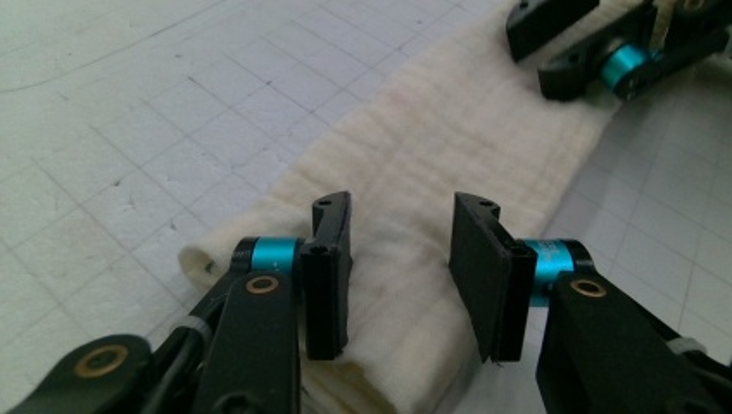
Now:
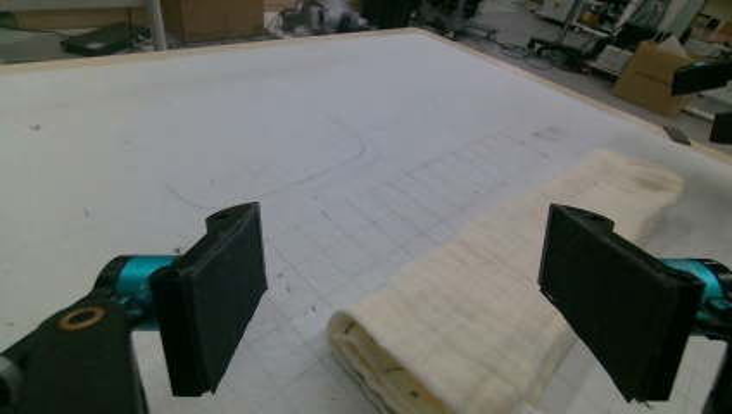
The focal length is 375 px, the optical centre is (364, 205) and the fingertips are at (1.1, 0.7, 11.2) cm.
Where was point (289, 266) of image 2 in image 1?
[132, 166]
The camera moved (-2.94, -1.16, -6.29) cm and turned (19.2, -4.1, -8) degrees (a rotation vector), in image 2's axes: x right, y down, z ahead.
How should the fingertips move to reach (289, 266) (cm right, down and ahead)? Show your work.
In image 1: (132, 166)
Lens distortion: small
Corrected for the turn = (132, 166) rotated by (-19.2, 4.1, 8) degrees = (165, 262)
Parallax in x = 165 - 289 = -124 px
Pixels from centre = 165 - 364 = -199 px
Depth = (focal length * move right - pixels from centre * move ahead) / parallax = (375 * (-2.94) - (-199) * (-6.29)) / (-124) = (-1102.5 - 1251.71) / (-124) = -2354.21 / (-124) = 19.0 cm
Right of the camera = (x - centre x) * depth / focal length = (289 - 364) * 19.0 / 375 = -3.8 cm
Down from the camera = (y - centre y) * depth / focal length = (266 - 205) * 19.0 / 375 = 3.1 cm
Offset = (right, down, depth) - fingertips = (-3.8, 3.1, 19.0) - (1.1, 0.7, 11.2) = (-4.9, 2.4, 7.8) cm
Would the fingertips close on that exact spot? no
